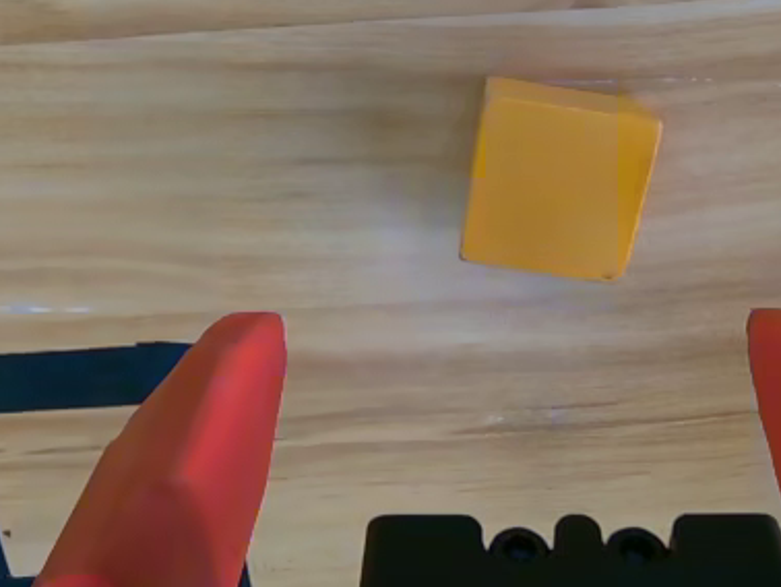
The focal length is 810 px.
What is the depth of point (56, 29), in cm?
20.9
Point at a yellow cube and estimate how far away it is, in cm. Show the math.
Pixel: (565, 158)
Edges: (475, 167), (644, 194)
Size in pixels = sqrt((644 - 475)^2 + (194 - 167)^2) = 171 px
Physical size ≈ 3.8 cm
Distance = focal length * physical size / size in pixels = 810 * 3.8 / 171 = 18.0 cm
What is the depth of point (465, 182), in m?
0.222
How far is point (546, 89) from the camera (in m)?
0.192
